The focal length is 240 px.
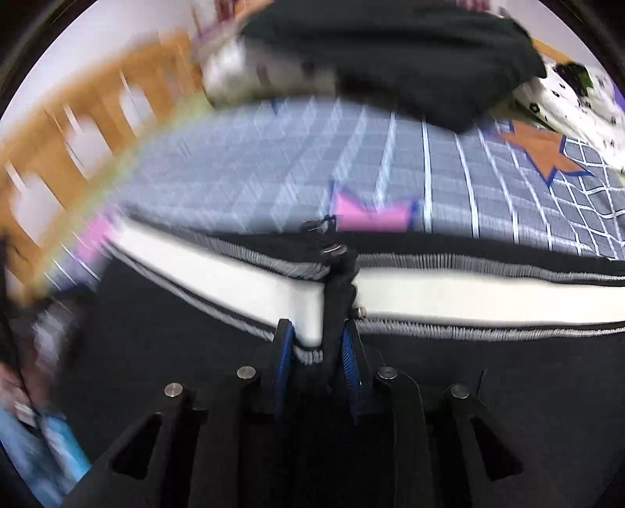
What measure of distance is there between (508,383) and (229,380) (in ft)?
0.461

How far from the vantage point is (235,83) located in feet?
1.288

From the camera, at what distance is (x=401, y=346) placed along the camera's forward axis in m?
0.124

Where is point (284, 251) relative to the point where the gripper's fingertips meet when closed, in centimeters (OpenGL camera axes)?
(-2.0, 4.6, -1.1)

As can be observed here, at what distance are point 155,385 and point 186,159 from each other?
0.396 meters

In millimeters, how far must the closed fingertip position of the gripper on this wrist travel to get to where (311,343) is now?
15

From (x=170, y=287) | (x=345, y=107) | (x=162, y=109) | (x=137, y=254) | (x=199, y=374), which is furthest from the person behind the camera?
(x=162, y=109)

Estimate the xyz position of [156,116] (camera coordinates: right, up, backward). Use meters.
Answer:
(-0.623, 0.582, -0.642)

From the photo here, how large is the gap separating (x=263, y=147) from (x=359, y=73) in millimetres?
175

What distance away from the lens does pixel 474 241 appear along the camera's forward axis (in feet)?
0.415

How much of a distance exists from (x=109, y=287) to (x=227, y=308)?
0.137 metres

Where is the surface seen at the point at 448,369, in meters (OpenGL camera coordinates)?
(0.072, -0.056, -0.109)

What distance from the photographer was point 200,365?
11.9 centimetres

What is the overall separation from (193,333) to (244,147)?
0.299 m

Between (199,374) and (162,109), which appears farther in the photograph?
(162,109)

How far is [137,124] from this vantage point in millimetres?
573

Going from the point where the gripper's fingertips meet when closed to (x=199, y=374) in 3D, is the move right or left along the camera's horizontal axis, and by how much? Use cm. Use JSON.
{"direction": "left", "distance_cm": 6.9}

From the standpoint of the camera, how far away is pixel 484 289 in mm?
115

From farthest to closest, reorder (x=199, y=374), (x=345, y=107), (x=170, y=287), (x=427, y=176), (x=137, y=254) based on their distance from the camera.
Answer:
(x=345, y=107), (x=427, y=176), (x=137, y=254), (x=170, y=287), (x=199, y=374)

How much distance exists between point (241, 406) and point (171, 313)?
0.361 ft

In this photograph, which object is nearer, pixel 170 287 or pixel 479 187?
pixel 170 287

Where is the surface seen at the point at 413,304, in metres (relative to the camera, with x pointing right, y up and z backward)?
(0.055, -0.022, -0.129)

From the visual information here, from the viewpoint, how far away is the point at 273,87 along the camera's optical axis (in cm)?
39.0

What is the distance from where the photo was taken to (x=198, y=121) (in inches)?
21.58

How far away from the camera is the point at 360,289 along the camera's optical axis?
142 mm

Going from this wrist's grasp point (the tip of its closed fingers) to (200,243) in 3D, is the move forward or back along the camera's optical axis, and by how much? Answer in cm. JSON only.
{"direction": "forward", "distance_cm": 2.9}

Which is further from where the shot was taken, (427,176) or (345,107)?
(345,107)
